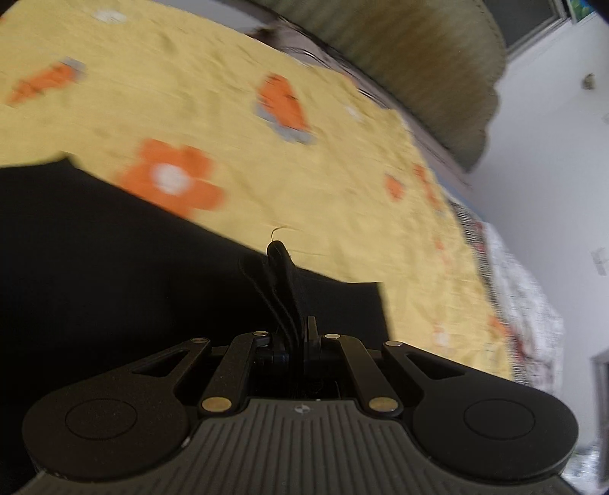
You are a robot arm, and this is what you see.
depth of point (x=437, y=110): 136.1 centimetres
nearer item, point (x=442, y=136) vs the bed @ (x=304, y=171): the bed @ (x=304, y=171)
the bed @ (x=304, y=171) distance from point (x=471, y=387): 32.0 centimetres
point (x=471, y=387) range from camera: 6.2 centimetres
farthest of point (x=479, y=448) and point (x=385, y=289): point (x=385, y=289)
real distance point (x=479, y=448) to point (x=437, y=110): 175.7 centimetres
point (x=428, y=111) z-depth: 136.1 centimetres
